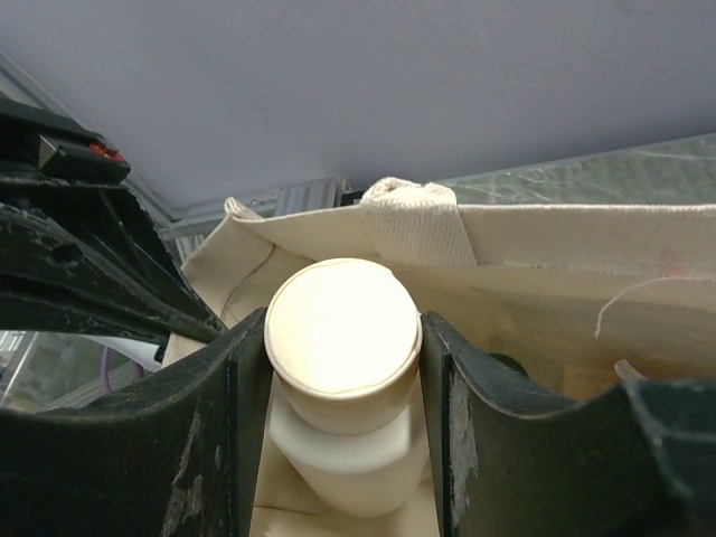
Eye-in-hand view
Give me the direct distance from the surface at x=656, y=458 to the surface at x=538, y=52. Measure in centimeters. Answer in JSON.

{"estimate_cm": 48.7}

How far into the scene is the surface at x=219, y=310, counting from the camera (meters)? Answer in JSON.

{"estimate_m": 0.210}

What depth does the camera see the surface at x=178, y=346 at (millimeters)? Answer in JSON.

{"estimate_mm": 180}

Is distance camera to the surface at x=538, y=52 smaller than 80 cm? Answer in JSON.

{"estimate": true}

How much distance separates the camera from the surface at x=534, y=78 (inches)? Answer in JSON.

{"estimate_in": 18.2}

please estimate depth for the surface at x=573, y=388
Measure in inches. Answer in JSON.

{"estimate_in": 10.4}

